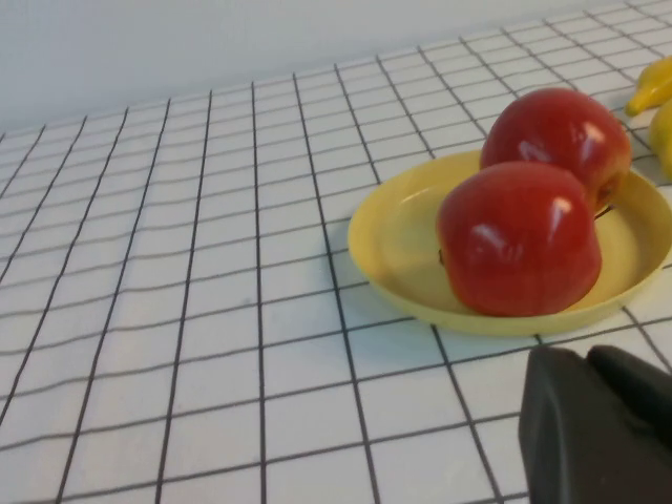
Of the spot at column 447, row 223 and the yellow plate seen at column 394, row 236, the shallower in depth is the spot at column 447, row 223.
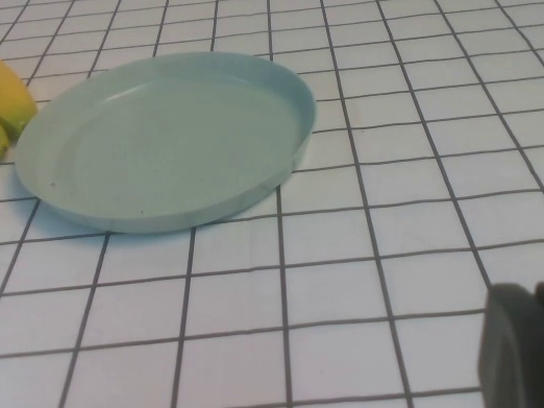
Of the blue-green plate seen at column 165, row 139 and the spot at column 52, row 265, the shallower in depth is the spot at column 52, row 265.
